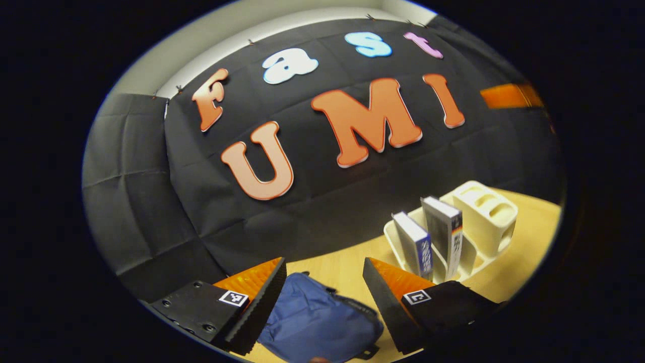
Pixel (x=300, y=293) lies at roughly 15.2 inches from the camera.
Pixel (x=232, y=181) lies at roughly 27.2 inches from the camera.
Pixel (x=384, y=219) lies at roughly 25.7 inches from the camera.
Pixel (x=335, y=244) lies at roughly 28.5 inches from the camera.
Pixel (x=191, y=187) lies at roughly 24.0 inches from the camera.
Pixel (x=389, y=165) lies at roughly 22.4 inches from the camera.
